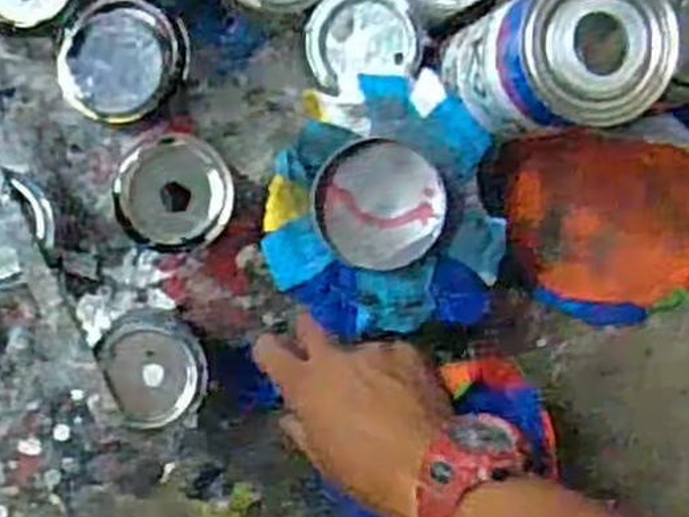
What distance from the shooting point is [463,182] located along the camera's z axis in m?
0.61

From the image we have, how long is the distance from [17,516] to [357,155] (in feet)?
1.11

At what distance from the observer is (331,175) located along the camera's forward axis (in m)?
0.58

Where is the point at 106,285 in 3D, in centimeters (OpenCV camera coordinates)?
(-16.2, 1.9, 67.2)

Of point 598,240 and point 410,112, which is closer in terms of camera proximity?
point 410,112

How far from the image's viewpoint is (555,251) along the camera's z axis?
0.72 meters

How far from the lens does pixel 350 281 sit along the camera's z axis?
1.919ft

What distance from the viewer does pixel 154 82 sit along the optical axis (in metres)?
0.56

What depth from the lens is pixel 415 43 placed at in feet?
2.07

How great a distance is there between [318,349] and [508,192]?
0.20 metres

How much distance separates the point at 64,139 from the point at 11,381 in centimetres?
16.7

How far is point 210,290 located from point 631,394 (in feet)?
1.06

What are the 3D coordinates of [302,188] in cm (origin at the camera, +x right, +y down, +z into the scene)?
(-2.5, -4.1, 58.2)

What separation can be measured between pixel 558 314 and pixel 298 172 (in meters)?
0.26

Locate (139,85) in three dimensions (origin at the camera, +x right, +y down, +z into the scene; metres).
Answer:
(-0.115, -0.097, 0.557)

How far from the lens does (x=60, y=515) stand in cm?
67.6

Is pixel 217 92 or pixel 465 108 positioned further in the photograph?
pixel 217 92

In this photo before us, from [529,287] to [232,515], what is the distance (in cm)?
26.8

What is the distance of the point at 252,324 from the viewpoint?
2.266 ft

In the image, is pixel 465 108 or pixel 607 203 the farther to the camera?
pixel 607 203

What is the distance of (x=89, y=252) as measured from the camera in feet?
2.20
